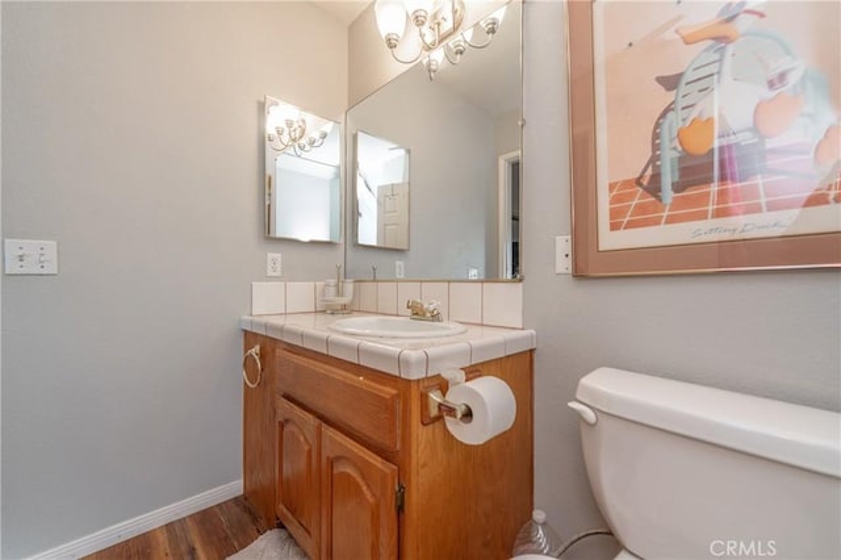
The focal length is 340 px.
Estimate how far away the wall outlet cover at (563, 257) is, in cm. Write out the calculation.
Edge pixels: (563, 235), (563, 274)
Actual size ≈ 11.3 cm
Size in pixels = 274 - 235 = 39 px
Depth = focal length × actual size / size in pixels = 340 × 11.3 / 39 = 98.5 cm
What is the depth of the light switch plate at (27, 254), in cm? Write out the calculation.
Edge pixels: (4, 256), (57, 257)
Actual size ≈ 16.6 cm
Size in pixels = √((57 - 4)² + (257 - 256)²) = 53 px
Depth = focal length × actual size / size in pixels = 340 × 16.6 / 53 = 106.5 cm
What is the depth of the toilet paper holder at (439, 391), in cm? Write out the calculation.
Edge pixels: (477, 368), (423, 425)
Actual size ≈ 17.1 cm
Size in pixels = √((477 - 423)² + (425 - 368)²) = 79 px
Depth = focal length × actual size / size in pixels = 340 × 17.1 / 79 = 73.6 cm
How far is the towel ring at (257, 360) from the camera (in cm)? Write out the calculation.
Edge pixels: (251, 347), (254, 388)
Actual size ≈ 16.1 cm
Size in pixels = √((254 - 251)² + (388 - 347)²) = 41 px
Depth = focal length × actual size / size in pixels = 340 × 16.1 / 41 = 133.5 cm
